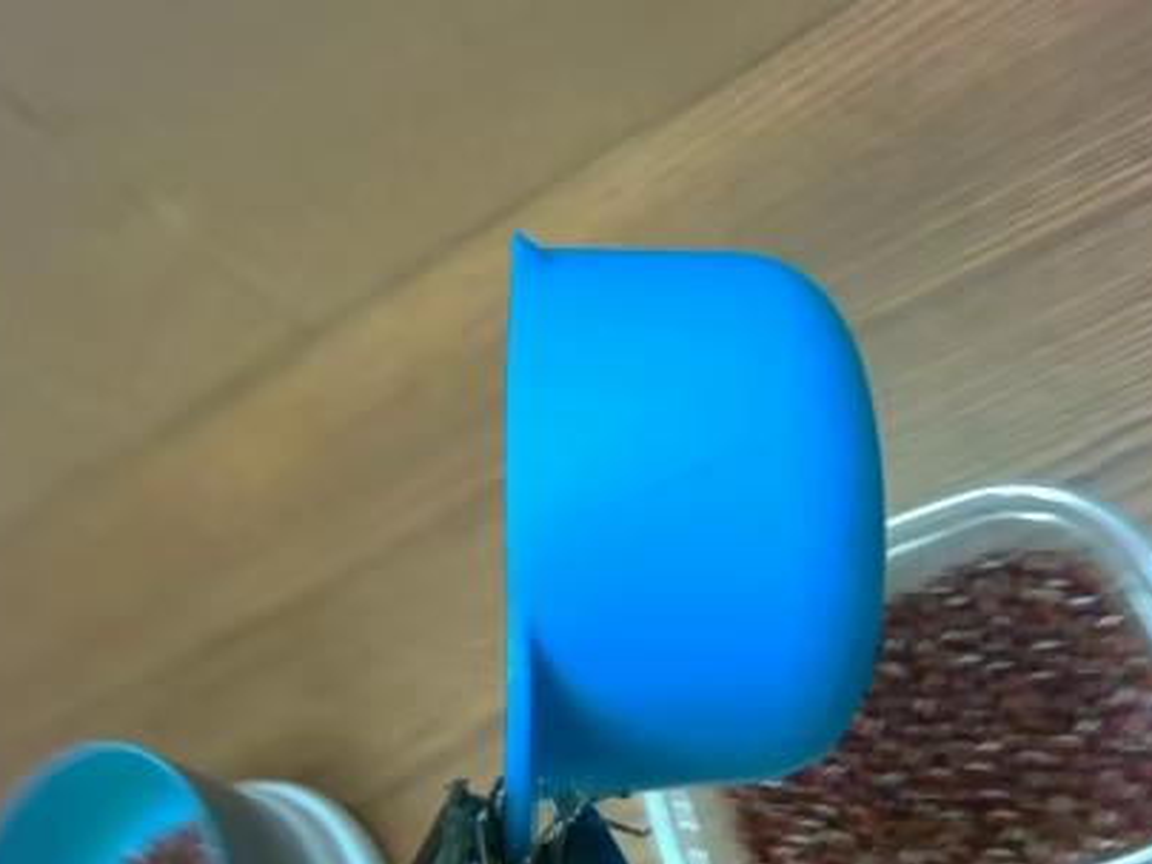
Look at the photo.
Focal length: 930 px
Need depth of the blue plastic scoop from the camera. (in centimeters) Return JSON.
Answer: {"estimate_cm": 10.7}
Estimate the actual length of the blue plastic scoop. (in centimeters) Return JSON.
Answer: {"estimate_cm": 7.1}
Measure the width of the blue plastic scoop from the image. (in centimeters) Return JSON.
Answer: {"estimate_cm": 4.6}
